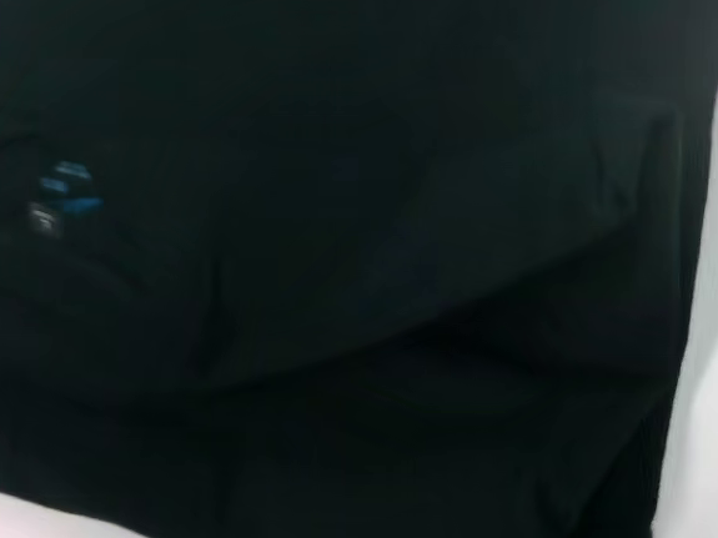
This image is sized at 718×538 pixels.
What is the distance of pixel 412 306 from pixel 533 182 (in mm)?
65

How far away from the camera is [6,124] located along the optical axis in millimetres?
395

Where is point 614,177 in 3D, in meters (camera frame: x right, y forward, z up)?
(0.092, 0.272, 0.033)

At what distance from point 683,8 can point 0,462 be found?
32.6 centimetres

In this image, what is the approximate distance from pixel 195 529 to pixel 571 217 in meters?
0.175

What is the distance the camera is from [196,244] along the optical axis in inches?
12.73

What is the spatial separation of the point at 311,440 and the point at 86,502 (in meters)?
0.093

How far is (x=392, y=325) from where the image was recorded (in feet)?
0.911

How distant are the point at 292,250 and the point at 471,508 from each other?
12.3 cm

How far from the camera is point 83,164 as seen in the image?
0.366 meters

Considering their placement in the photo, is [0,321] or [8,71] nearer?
[0,321]

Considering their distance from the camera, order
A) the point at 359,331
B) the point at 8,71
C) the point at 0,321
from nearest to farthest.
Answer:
1. the point at 359,331
2. the point at 0,321
3. the point at 8,71

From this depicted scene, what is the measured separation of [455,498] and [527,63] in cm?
17.4

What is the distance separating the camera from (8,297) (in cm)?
34.6

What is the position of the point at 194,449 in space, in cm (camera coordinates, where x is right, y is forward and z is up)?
(-6.2, 28.6, -6.8)

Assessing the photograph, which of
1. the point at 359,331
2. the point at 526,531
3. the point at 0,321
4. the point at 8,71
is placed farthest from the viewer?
the point at 8,71

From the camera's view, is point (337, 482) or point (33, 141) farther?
point (33, 141)

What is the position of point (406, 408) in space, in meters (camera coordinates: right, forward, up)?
(0.017, 0.266, -0.049)

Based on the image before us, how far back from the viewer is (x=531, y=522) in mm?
240

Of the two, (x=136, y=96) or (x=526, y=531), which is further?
(x=136, y=96)

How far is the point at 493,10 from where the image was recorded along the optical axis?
0.325m

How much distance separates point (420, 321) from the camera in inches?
10.84

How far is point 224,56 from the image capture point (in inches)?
14.33
